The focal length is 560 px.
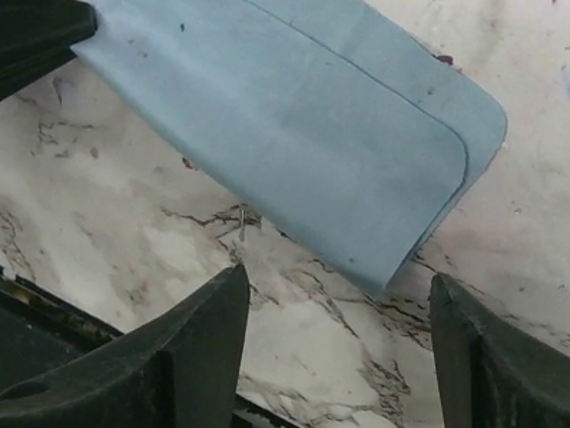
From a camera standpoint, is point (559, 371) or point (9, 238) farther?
point (9, 238)

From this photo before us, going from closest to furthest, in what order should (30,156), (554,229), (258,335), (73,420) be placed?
1. (73,420)
2. (554,229)
3. (258,335)
4. (30,156)

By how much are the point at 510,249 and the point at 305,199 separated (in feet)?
0.215

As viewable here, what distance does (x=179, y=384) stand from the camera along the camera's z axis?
0.097 metres

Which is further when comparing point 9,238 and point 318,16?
point 9,238

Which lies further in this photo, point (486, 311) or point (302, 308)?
point (302, 308)

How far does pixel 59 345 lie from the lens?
0.264m

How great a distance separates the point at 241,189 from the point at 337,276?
4.4cm

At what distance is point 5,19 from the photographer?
178 mm

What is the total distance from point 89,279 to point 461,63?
0.562 ft

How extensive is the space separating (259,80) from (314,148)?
2.8 cm

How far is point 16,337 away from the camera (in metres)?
0.276

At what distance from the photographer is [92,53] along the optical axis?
0.659 feet

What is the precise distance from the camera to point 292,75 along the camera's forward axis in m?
0.175

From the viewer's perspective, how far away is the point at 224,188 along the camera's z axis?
19.9 centimetres

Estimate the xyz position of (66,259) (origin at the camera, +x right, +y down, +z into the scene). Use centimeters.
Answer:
(-8.9, 1.9, 24.4)

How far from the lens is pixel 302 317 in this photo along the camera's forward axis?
199 millimetres

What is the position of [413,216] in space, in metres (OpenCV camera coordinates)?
(0.039, 0.001, 0.169)

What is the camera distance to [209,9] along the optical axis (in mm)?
182

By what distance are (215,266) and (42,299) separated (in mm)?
102

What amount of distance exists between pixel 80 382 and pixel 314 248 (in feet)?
0.366

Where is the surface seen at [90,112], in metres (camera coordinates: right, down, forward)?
(-0.071, -0.037, 0.217)

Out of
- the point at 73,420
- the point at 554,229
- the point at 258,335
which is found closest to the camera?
the point at 73,420
